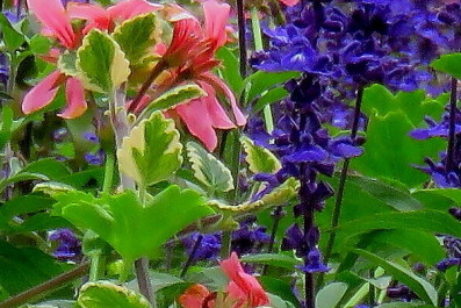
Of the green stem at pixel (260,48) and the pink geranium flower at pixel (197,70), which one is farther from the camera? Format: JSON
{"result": "green stem"}

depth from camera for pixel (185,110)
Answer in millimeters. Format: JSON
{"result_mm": 634}

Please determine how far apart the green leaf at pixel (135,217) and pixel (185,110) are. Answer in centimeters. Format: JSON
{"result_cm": 7.6}

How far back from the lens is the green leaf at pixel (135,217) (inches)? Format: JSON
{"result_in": 22.3}

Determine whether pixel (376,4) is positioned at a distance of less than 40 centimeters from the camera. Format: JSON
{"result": false}

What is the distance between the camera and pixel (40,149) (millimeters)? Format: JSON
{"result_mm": 881}

